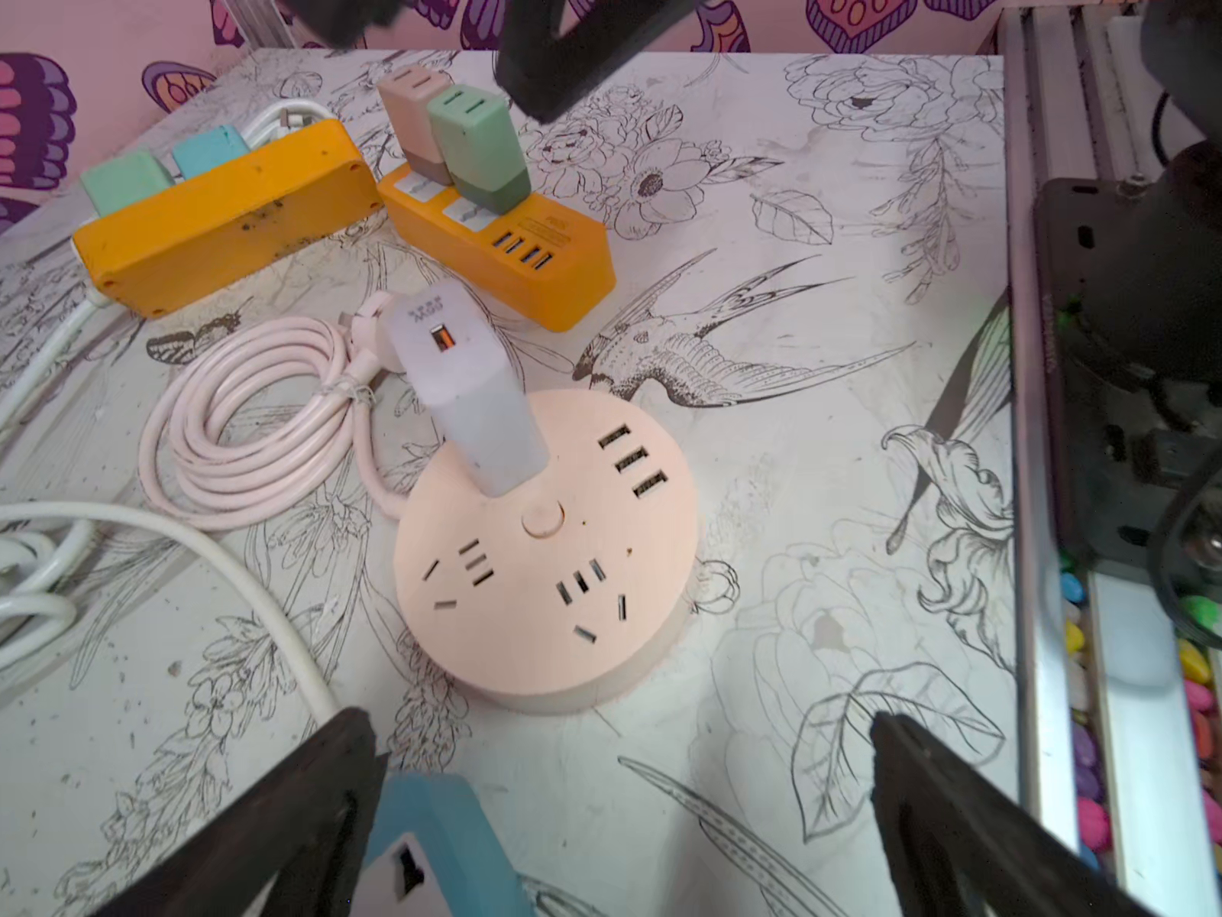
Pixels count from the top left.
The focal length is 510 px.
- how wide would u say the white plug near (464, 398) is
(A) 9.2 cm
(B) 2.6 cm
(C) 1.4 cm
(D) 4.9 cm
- (B) 2.6 cm
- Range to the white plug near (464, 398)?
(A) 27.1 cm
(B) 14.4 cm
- (B) 14.4 cm
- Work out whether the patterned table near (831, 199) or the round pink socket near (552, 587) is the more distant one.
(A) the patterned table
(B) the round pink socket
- (A) the patterned table
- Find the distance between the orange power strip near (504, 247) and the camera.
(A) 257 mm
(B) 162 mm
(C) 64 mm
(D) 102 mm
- (A) 257 mm
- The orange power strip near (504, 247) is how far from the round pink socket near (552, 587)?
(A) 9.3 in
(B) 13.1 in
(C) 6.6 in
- (C) 6.6 in
